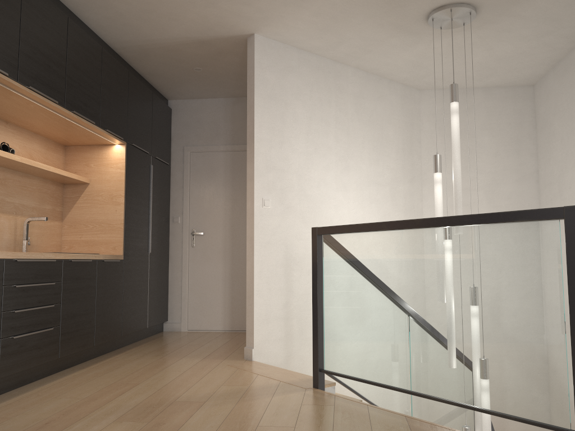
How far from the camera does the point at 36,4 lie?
329 cm

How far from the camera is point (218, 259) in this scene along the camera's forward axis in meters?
5.67

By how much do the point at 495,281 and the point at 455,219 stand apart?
0.34 meters

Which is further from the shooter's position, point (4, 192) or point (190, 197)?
point (190, 197)

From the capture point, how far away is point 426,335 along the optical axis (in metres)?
2.51

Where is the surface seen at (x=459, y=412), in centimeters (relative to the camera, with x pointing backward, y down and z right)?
(-401, 158, 139)

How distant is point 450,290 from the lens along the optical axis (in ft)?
7.92

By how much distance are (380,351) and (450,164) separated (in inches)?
130

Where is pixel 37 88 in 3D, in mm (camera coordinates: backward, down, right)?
(-3284, -839, -1650)

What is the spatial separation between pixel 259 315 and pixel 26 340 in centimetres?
166

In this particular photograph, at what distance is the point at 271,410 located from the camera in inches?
104

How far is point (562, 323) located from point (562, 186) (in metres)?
3.25

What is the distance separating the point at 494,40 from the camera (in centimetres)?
435

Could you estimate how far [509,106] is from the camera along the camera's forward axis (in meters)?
5.47

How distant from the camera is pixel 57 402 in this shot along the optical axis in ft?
9.21

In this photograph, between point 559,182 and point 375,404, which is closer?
point 375,404

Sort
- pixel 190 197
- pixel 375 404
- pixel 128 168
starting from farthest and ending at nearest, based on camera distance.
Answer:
1. pixel 190 197
2. pixel 128 168
3. pixel 375 404

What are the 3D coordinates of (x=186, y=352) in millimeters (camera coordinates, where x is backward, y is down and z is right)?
(-4319, 1191, -879)

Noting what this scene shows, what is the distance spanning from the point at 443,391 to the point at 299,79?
2995mm

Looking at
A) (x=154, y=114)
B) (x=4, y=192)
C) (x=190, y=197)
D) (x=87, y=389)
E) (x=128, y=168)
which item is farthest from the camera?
(x=190, y=197)

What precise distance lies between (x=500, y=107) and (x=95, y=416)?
496cm

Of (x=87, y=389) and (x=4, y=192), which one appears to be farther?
(x=4, y=192)

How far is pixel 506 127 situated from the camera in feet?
17.9
